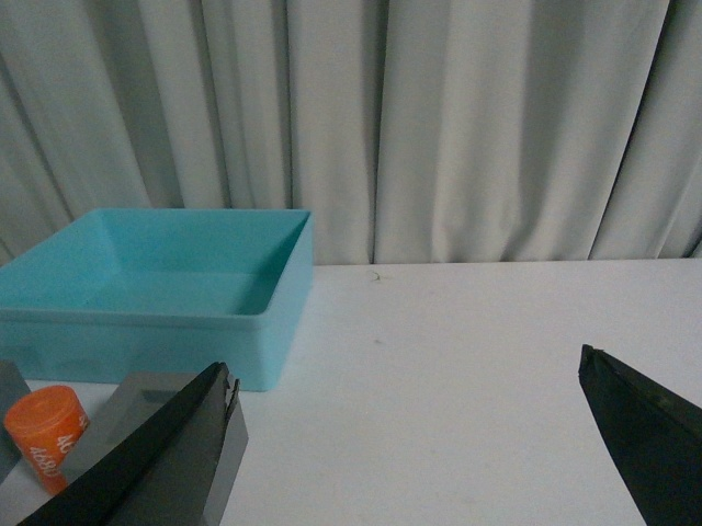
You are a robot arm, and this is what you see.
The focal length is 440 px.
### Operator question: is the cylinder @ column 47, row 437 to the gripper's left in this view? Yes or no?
yes

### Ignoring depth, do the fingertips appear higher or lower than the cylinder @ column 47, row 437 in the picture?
higher

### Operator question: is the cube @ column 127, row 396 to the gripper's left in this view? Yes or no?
yes

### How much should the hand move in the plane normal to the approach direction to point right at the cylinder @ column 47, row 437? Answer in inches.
left by 9.2in and down by 7.9in

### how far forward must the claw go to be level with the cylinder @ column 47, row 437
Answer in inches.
5.5in

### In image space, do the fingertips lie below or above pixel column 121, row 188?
below

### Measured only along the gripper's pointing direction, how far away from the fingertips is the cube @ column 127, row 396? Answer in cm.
16.7cm

